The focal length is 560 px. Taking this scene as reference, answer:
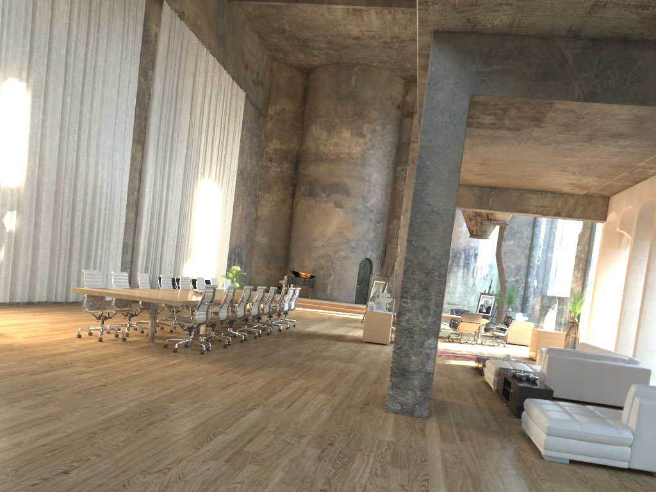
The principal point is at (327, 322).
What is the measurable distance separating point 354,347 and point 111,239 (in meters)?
7.67

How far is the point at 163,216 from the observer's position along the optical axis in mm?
17774

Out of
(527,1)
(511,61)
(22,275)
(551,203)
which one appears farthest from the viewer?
(551,203)

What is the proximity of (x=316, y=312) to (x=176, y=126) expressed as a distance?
28.1 feet

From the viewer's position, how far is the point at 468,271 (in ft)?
86.3

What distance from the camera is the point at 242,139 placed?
24439 mm

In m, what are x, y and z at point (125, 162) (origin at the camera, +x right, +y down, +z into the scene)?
(-5.43, -4.28, 15.08)

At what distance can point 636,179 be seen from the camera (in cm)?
1063

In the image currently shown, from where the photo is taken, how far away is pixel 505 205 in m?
12.9

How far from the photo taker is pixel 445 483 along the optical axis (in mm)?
3844

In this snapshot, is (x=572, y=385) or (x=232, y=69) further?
(x=232, y=69)

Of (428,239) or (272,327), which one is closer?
(428,239)

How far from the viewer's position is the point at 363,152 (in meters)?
26.8

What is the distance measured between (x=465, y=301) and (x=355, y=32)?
12583 mm

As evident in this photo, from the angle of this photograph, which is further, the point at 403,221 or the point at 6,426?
the point at 403,221

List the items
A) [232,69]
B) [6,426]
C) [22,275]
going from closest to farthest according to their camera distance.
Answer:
[6,426] → [22,275] → [232,69]

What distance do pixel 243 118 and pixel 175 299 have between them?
59.8ft

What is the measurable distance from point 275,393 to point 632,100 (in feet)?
15.0

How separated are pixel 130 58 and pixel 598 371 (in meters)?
13.6

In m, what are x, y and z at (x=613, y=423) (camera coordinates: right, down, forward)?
(2.41, 0.86, 4.76)

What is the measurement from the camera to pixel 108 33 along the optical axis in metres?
13.6

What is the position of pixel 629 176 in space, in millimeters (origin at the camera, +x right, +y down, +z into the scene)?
(5594, -2703, 10448)

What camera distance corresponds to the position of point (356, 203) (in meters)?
27.0
